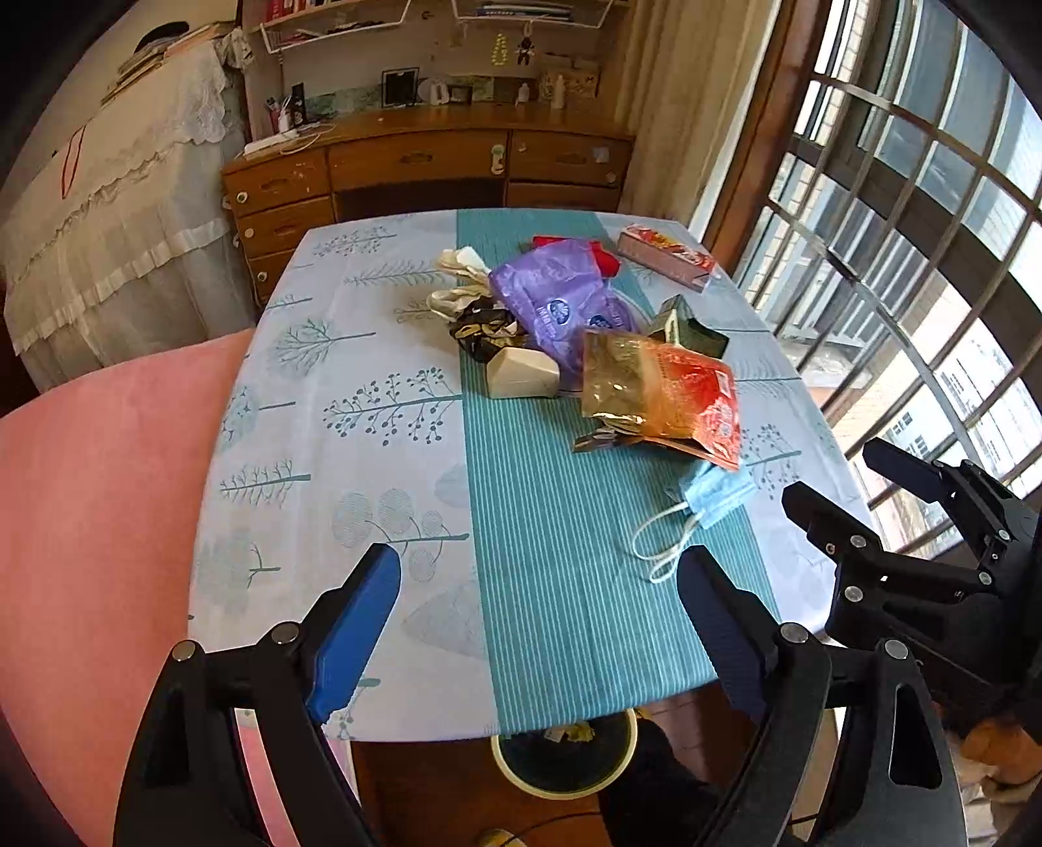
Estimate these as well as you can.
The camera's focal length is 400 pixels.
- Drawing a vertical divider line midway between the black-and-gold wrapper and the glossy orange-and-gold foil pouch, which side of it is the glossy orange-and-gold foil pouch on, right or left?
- Right.
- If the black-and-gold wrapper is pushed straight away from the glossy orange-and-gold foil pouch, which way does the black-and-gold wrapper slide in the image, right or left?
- Left.
